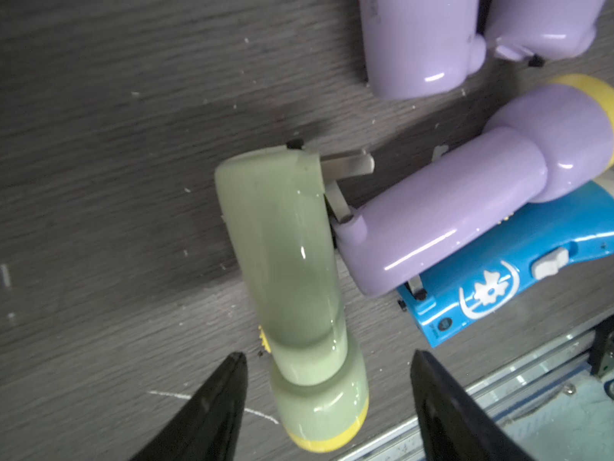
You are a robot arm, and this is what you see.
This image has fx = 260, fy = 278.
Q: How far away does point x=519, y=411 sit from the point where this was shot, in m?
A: 0.252 m.
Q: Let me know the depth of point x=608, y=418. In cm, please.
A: 33.2 cm.
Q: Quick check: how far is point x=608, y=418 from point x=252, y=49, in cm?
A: 58.1 cm.
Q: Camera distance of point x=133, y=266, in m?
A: 0.109 m.
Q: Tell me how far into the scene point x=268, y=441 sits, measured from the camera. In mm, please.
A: 170 mm.
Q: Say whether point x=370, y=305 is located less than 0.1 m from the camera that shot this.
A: No.
